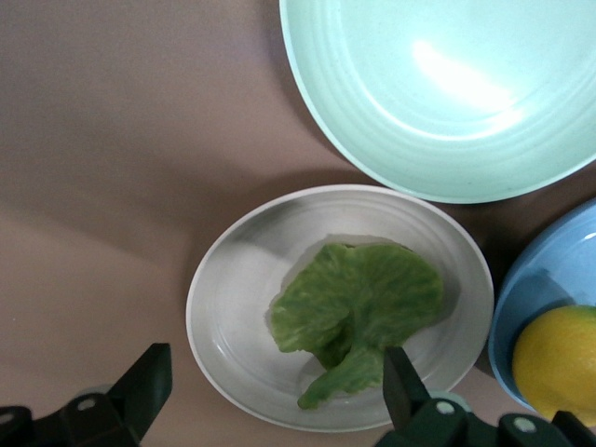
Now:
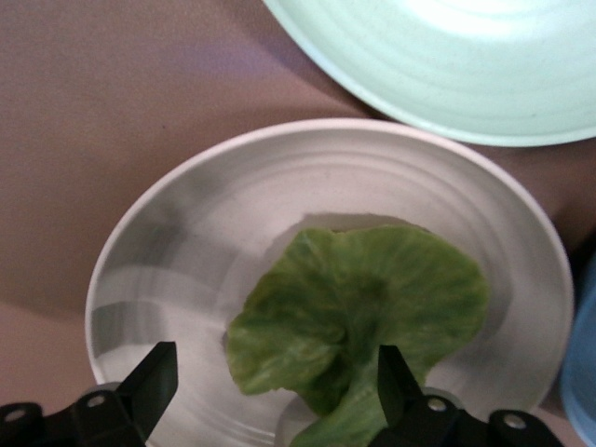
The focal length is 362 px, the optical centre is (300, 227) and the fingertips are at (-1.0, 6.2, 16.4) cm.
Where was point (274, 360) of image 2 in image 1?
[301, 329]
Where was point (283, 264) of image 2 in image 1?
[313, 266]
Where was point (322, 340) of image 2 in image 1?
[334, 316]
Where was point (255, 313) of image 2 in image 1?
[291, 297]
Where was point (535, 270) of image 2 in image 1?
[472, 276]
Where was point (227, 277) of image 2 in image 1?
[274, 271]
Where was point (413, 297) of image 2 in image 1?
[395, 290]
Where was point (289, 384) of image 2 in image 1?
[309, 346]
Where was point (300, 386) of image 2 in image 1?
[316, 348]
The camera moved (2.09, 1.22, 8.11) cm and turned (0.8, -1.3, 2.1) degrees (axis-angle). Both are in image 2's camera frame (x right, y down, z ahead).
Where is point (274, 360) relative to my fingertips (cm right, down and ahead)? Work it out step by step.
Match in image 1: (301, 329)
Lens distortion: small
With the camera's turn undone = (301, 329) rotated by (-0.8, 1.3, -2.1) degrees = (313, 334)
Shift in x = 313 - 274 = 39 px
Pixels from centre = 313 - 300 = 13 px
Depth = (focal length · move right - pixels from centre · move ahead) / shift = (362 · 2.09 - 13 · 8.11) / 39 = (756.58 - 105.43) / 39 = 651.15 / 39 = 16.7 cm
Right of the camera = (x - centre x) · depth / focal length = (274 - 300) · 16.7 / 362 = -1.2 cm
Down from the camera = (y - centre y) · depth / focal length = (360 - 227) · 16.7 / 362 = 6.1 cm
Offset = (right, down, depth) - fingertips = (-1.2, 6.1, 16.7) - (-1.0, 6.2, 16.4) = (-0.2, -0.1, 0.3) cm
Would the fingertips close on that exact spot? yes
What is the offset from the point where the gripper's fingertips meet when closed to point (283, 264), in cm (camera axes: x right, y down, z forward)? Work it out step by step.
Match in image 1: (313, 266)
Lens distortion: small
With the camera's turn undone = (313, 266) rotated by (-0.8, 1.3, -2.1) degrees = (323, 271)
Shift in x = 323 - 283 = 40 px
Pixels from centre = 323 - 300 = 23 px
Depth = (focal length · move right - pixels from centre · move ahead) / shift = (362 · 2.09 - 23 · 8.11) / 40 = (756.58 - 186.53) / 40 = 570.05 / 40 = 14.3 cm
Right of the camera = (x - centre x) · depth / focal length = (283 - 300) · 14.3 / 362 = -0.7 cm
Down from the camera = (y - centre y) · depth / focal length = (264 - 227) · 14.3 / 362 = 1.5 cm
Offset = (right, down, depth) - fingertips = (-0.7, 1.5, 14.3) - (-1.0, 6.2, 16.4) = (0.3, -4.7, -2.1) cm
Would the fingertips close on that exact spot? no
